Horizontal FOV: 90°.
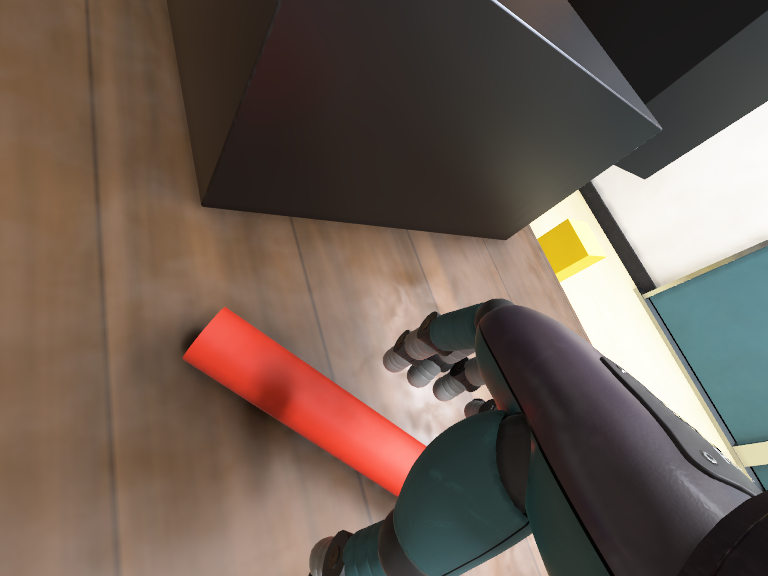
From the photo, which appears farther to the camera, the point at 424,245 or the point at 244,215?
the point at 424,245

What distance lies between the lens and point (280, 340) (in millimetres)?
264

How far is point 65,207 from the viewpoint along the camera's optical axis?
22.6 centimetres

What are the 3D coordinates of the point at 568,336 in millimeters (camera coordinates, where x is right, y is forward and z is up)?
(53, 111, -14)

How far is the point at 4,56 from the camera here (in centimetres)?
24.8

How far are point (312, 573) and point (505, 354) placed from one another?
112 mm

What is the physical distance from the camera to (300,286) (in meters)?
0.294

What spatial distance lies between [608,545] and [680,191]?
3.692 meters

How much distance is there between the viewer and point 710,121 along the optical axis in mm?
1297

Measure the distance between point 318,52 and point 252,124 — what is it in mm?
57

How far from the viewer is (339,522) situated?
230 mm

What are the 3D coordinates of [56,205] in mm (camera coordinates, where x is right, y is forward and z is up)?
(-189, 224, 48)

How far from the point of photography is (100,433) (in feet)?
0.614

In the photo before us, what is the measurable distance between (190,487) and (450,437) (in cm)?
16.4

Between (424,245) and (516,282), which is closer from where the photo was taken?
(424,245)

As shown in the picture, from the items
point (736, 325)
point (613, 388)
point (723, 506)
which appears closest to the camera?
point (723, 506)

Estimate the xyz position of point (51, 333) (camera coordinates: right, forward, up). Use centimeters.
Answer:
(-16.7, 19.4, -2.3)

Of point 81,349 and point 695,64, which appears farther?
point 695,64

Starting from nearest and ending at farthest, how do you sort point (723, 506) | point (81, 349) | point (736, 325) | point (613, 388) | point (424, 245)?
point (723, 506)
point (613, 388)
point (81, 349)
point (424, 245)
point (736, 325)

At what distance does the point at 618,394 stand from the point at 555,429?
0.018 meters

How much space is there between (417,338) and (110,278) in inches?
7.04

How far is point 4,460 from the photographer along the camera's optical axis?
0.541 ft

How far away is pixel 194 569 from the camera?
0.601 ft
